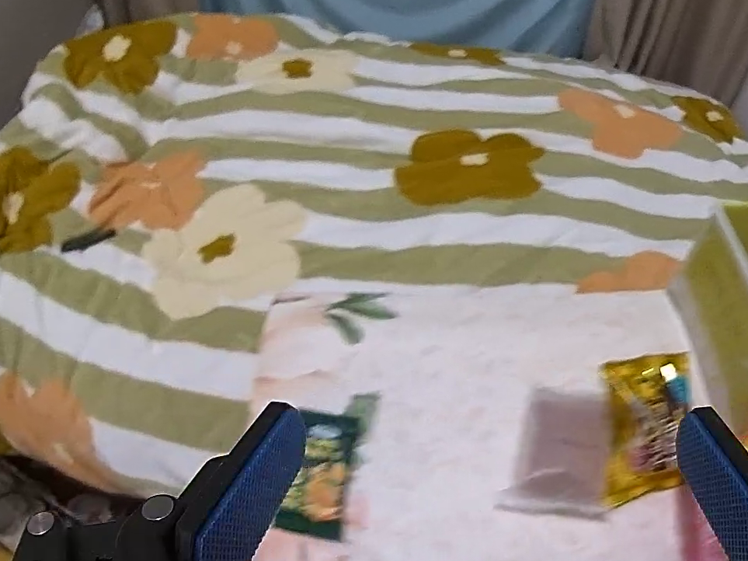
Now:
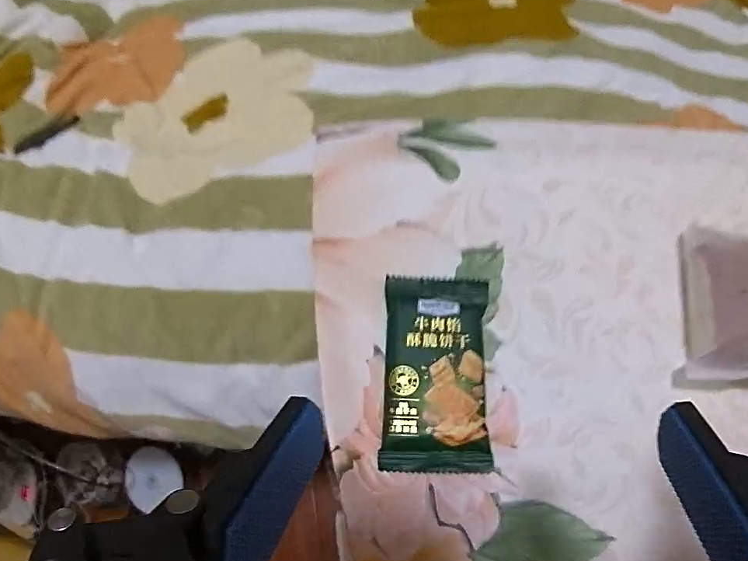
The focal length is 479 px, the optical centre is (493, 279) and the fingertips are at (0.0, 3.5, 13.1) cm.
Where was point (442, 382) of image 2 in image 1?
[317, 479]
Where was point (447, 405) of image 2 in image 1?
[318, 494]
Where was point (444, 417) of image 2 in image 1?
[315, 501]
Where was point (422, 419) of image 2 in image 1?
[302, 500]
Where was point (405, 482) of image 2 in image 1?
[287, 537]
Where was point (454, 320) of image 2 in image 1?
[335, 441]
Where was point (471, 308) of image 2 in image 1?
[346, 435]
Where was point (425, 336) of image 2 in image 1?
[314, 449]
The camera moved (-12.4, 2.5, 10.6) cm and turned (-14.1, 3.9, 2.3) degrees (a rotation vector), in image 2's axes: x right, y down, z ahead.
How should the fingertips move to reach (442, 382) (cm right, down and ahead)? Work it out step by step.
Match in image 1: (317, 479)
Lens distortion: too large to triangulate
Depth ≈ 22.9 cm
Right of the camera = (x - centre x) × depth / focal length = (442 - 493) × 22.9 / 479 = -2.4 cm
Down from the camera = (y - centre y) × depth / focal length = (382 - 279) × 22.9 / 479 = 4.9 cm
Offset = (right, down, depth) - fingertips = (-2.4, 4.9, 22.9) - (0.0, 3.5, 13.1) = (-2.4, 1.4, 9.8) cm
Between the fingers? no
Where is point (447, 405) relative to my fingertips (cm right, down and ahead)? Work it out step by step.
Match in image 1: (318, 494)
Lens distortion: too large to triangulate
Depth ≈ 22.4 cm
Right of the camera ≈ -2.2 cm
Down from the camera ≈ 6.1 cm
Offset = (right, down, depth) - fingertips = (-2.2, 6.1, 22.4) - (0.0, 3.5, 13.1) = (-2.2, 2.6, 9.3) cm
Between the fingers? no
